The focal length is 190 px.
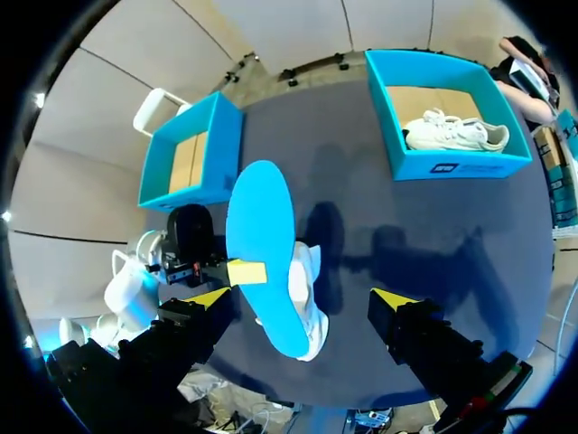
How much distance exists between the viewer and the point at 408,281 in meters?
0.36

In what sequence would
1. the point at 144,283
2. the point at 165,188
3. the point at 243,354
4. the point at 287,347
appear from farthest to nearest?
the point at 165,188 > the point at 243,354 > the point at 144,283 > the point at 287,347

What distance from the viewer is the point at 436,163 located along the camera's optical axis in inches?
10.79

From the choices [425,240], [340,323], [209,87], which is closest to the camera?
[425,240]

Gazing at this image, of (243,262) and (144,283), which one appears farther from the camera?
(144,283)

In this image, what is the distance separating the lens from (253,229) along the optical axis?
0.655 feet

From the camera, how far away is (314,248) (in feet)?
1.34

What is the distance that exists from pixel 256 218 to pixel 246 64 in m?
2.54

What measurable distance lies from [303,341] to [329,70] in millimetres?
1916

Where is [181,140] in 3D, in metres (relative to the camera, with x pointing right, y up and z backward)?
(-0.494, 0.335, -0.614)

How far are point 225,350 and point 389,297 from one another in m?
0.62

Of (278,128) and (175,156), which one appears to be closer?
(278,128)

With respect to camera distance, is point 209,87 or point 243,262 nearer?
point 243,262

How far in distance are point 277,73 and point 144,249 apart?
179.1 centimetres

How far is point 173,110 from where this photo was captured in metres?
1.37

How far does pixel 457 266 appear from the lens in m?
0.32

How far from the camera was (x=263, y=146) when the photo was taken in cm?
50.2

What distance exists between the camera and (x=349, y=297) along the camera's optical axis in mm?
395

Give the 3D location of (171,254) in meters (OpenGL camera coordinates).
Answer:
(-0.178, -0.044, -0.214)

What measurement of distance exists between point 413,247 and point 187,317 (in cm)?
42.0

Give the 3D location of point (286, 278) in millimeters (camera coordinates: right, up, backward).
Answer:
(-15, -57, -187)

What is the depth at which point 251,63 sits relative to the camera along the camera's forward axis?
1659mm

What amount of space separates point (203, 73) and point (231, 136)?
1852 mm
